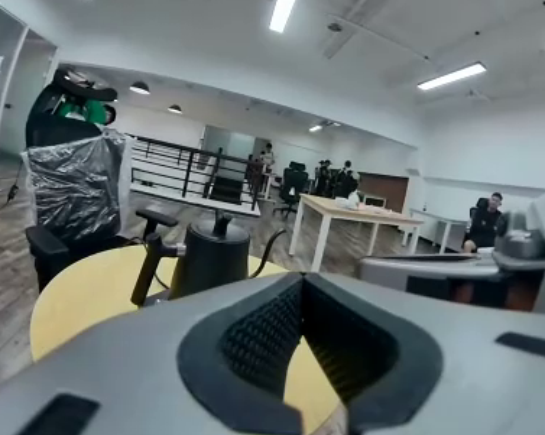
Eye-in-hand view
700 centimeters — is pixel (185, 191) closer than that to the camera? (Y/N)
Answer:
Y
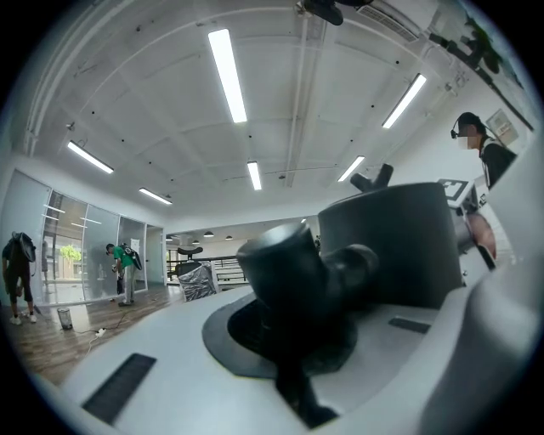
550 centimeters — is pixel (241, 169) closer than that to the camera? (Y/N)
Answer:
Y
